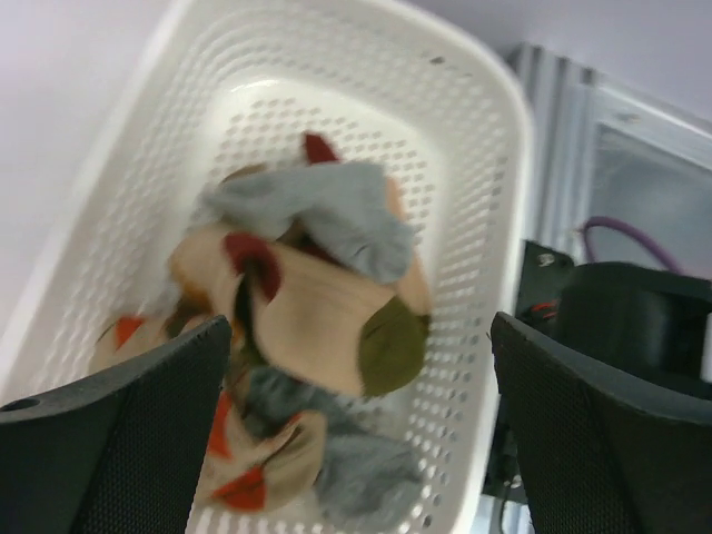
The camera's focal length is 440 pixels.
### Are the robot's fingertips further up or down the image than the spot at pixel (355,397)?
Up

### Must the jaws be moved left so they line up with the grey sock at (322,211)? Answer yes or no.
Yes

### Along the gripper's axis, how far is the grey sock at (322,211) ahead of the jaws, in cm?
About 11.1 cm

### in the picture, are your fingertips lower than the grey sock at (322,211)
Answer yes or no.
Yes

